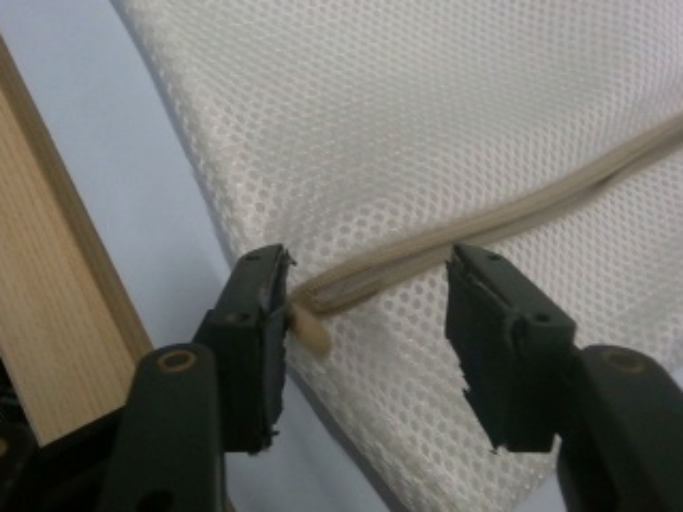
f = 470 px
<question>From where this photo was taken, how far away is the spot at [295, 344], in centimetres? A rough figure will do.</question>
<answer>Approximately 11 cm.</answer>
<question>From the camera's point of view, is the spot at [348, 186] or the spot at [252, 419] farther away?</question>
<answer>The spot at [348, 186].</answer>
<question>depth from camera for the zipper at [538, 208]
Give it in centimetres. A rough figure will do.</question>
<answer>Approximately 17 cm.</answer>
